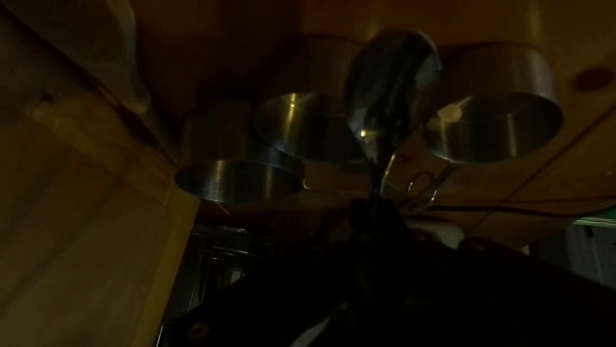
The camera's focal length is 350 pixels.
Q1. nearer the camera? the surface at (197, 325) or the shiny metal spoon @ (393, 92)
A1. The surface at (197, 325)

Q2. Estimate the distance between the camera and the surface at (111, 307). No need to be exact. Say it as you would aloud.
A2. Twenty-eight centimetres

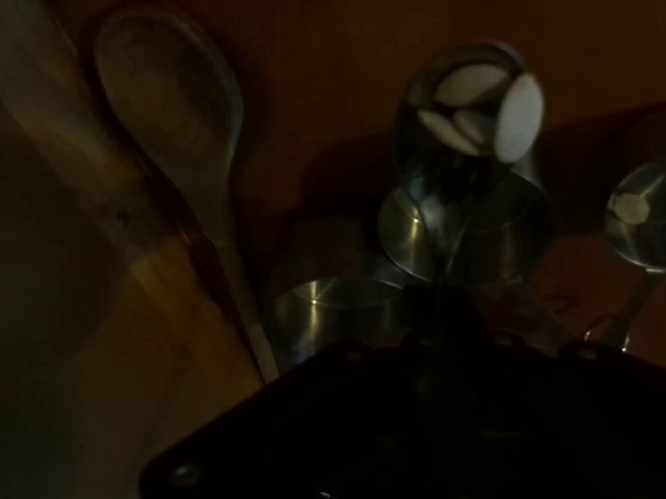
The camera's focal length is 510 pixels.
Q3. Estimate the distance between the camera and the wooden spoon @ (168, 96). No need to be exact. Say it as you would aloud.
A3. Twenty-one centimetres

